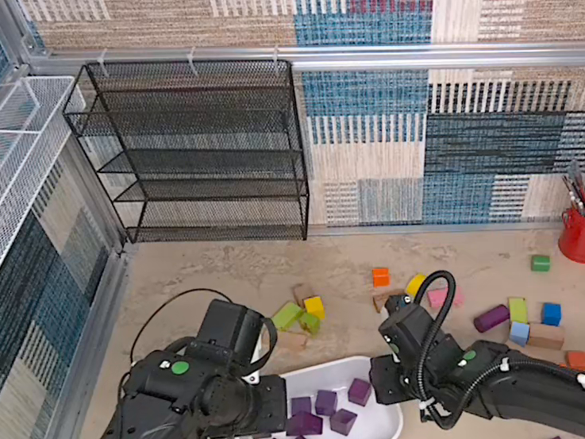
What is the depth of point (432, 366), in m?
0.710
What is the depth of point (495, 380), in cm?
63.5
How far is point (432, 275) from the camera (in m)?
0.803
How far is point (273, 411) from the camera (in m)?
0.713
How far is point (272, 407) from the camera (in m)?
0.715
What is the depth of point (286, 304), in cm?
109.9
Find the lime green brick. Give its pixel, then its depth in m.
(287, 314), 1.088 m
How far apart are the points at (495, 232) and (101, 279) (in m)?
0.814
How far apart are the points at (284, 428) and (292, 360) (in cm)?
33.2
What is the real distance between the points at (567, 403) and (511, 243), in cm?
67.9
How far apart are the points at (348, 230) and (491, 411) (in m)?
0.682
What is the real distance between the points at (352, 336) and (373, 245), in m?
0.228
